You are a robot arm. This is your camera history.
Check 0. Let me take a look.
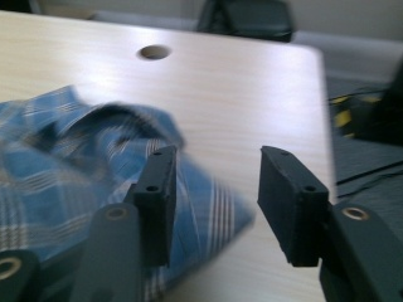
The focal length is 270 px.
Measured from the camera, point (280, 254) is 20.9 cm away.
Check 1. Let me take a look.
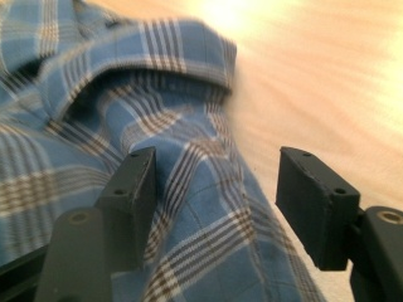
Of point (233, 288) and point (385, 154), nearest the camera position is point (233, 288).
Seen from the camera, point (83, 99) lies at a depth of 15.7 cm.
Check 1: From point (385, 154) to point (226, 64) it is 10.4 cm.
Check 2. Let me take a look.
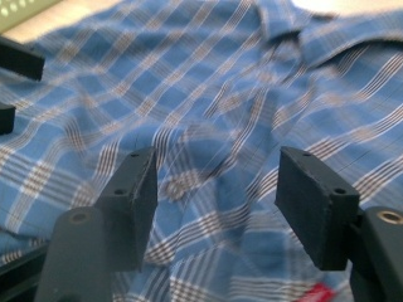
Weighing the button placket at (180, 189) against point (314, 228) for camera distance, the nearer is point (314, 228).
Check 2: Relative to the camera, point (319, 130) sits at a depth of 21.1 cm.
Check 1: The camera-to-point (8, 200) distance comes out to 8.9 cm.
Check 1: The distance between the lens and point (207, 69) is 15.3 cm.
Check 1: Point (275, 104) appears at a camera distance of 17.2 cm.
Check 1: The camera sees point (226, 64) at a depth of 17.1 cm.
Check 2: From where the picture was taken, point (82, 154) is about 22.3 cm away.
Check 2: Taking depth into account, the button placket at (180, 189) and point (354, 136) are 13.4 cm apart.
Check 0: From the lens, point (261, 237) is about 21.9 cm away.
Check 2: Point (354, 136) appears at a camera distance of 20.5 cm.
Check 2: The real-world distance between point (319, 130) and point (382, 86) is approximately 7.1 cm.
